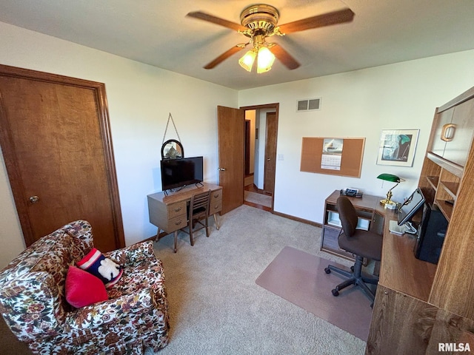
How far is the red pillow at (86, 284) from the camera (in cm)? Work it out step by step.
Opposite edges: (65, 293), (107, 293)
True span across the line of sight: about 27.2 cm
Span in the image = 107 - 65 = 42 px
Focal length: about 190 px
Distance = focal length * true span / span in the image = 190 * 27.2 / 42 = 123.0 cm
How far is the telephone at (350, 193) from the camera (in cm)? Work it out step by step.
Opposite edges: (340, 191), (362, 194)
True span across the line of sight: about 32.2 cm
Span in the image = sqrt((362 - 340)^2 + (194 - 191)^2) = 22 px
Distance = focal length * true span / span in the image = 190 * 32.2 / 22 = 278.1 cm
